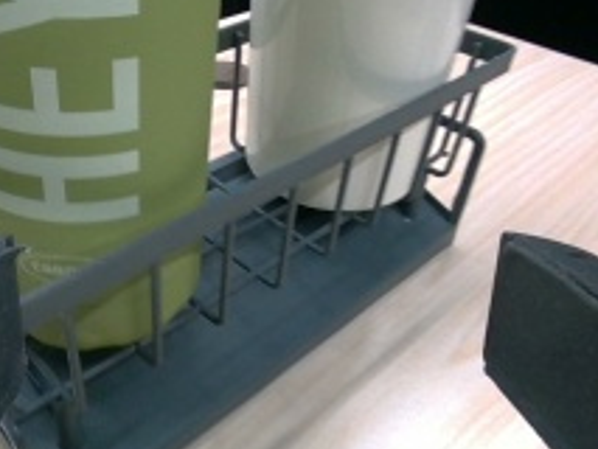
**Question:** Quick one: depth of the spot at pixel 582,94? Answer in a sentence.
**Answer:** From the viewpoint of this photo, the spot at pixel 582,94 is 48.4 cm away.

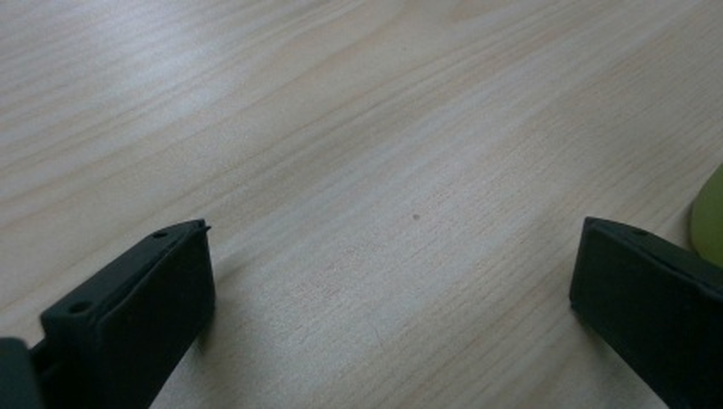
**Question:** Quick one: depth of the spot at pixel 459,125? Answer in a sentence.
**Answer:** From the viewpoint of this photo, the spot at pixel 459,125 is 12.5 cm away.

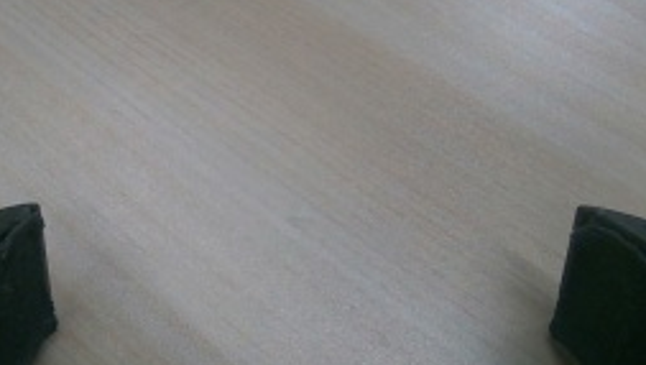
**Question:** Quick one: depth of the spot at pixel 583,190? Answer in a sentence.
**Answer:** From the viewpoint of this photo, the spot at pixel 583,190 is 11.9 cm away.

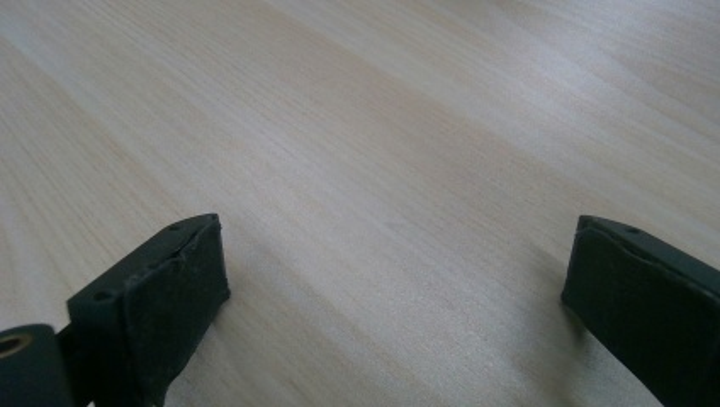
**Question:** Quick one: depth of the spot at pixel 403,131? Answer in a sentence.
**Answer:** From the viewpoint of this photo, the spot at pixel 403,131 is 12.3 cm away.

